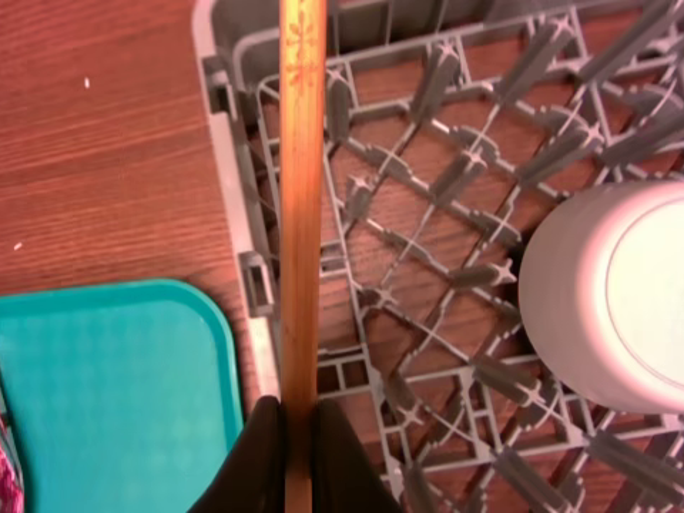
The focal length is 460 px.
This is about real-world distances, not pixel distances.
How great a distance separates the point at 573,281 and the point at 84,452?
0.30 meters

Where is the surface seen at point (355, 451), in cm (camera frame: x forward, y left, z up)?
(7.1, -0.2, -3.0)

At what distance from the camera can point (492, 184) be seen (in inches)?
11.59

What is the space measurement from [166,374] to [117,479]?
0.07 meters

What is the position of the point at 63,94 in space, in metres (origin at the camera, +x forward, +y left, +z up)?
(0.312, 0.200, 0.117)

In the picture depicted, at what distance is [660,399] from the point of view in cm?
20.4

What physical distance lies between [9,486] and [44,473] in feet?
0.07

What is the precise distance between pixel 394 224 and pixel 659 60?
0.18 meters

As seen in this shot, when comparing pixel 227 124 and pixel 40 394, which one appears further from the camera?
pixel 40 394

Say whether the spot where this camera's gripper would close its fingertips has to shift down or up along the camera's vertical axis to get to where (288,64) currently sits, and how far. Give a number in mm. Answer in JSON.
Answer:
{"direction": "up", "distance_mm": 65}

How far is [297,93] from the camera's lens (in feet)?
0.24

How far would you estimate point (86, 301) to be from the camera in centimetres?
29.2

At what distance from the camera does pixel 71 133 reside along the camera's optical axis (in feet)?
1.02

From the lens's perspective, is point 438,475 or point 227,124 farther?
point 438,475

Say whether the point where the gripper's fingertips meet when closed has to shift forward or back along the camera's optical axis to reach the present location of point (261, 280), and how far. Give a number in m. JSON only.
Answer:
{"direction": "forward", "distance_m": 0.109}

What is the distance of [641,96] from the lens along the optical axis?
11.18 inches

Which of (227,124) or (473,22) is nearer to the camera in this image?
(227,124)

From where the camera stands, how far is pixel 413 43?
0.946 ft

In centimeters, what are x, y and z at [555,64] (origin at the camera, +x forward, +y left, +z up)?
(29.1, -12.8, 11.6)

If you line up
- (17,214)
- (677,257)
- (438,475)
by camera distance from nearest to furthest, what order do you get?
1. (677,257)
2. (438,475)
3. (17,214)

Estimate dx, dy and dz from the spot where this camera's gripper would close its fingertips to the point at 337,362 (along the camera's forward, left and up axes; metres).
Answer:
(0.183, -0.006, -0.029)

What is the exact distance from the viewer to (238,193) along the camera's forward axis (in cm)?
20.4

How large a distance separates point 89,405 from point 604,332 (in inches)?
11.70

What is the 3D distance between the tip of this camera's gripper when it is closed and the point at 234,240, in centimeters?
12.0

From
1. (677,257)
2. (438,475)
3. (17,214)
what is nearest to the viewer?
(677,257)

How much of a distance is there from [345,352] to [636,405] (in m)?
0.14

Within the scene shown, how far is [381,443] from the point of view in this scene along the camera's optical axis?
278 millimetres
